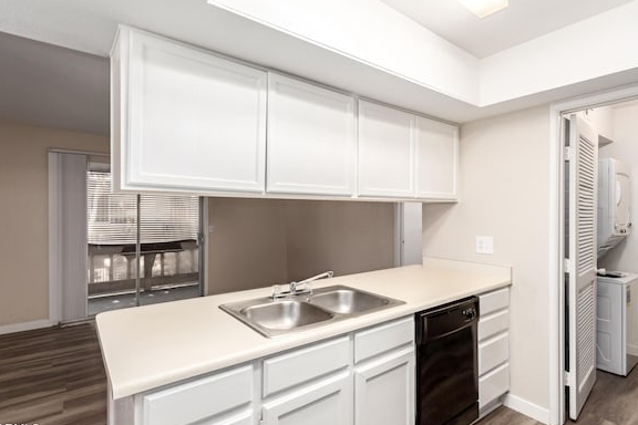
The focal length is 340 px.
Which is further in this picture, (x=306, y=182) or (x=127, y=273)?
(x=127, y=273)

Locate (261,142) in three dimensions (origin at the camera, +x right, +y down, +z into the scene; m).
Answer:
(-0.27, -0.34, 1.63)

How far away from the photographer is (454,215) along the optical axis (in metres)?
2.72

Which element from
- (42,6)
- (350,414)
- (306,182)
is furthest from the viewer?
(306,182)

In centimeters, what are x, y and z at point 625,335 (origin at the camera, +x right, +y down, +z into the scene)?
(248, 100, 276)

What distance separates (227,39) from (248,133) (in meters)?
0.40

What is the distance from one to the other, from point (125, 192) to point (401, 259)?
328 cm

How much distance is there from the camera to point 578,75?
6.03 ft

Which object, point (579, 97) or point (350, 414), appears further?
point (579, 97)

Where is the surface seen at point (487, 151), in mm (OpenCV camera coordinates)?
(1249, -456, 2521)

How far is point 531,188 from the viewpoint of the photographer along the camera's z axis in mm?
2273

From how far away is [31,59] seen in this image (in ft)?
7.32

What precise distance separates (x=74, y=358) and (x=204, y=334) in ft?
9.05

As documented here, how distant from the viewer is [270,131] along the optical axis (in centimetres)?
165

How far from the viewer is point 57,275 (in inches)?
159

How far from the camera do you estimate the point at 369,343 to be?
1547mm

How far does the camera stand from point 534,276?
226cm

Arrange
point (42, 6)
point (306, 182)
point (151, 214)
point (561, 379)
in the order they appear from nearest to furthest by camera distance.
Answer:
point (42, 6), point (306, 182), point (561, 379), point (151, 214)

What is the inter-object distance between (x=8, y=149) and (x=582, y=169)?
216 inches

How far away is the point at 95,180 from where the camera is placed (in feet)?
15.6

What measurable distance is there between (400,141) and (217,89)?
4.09ft

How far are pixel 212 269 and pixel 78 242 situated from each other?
177 centimetres

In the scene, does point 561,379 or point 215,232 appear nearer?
point 561,379
